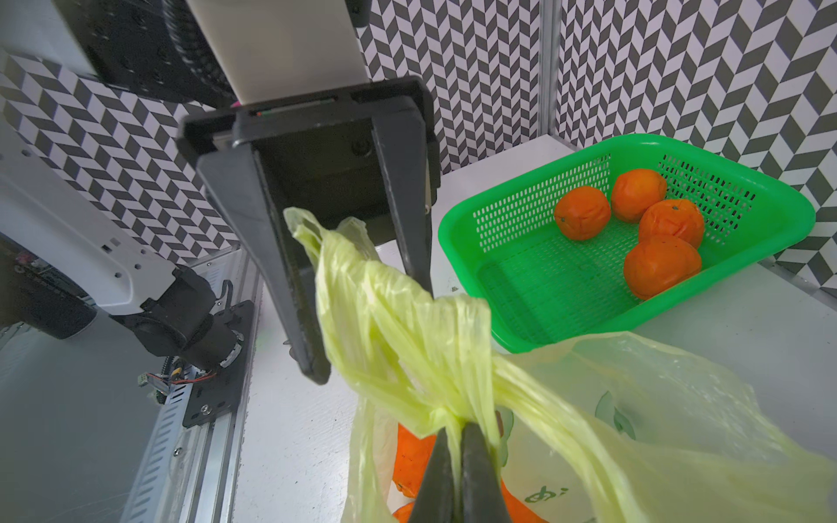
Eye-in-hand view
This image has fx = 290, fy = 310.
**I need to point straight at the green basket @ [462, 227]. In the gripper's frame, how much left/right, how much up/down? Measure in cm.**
Move 3.3 cm right and 5.3 cm down.

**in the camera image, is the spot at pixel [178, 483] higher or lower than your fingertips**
The spot at pixel [178, 483] is lower in the camera image.

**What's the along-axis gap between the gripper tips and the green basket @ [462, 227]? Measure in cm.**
About 36.8 cm, forward only.

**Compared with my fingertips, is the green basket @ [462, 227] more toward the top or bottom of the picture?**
The green basket @ [462, 227] is nearer the top of the picture than the fingertips.

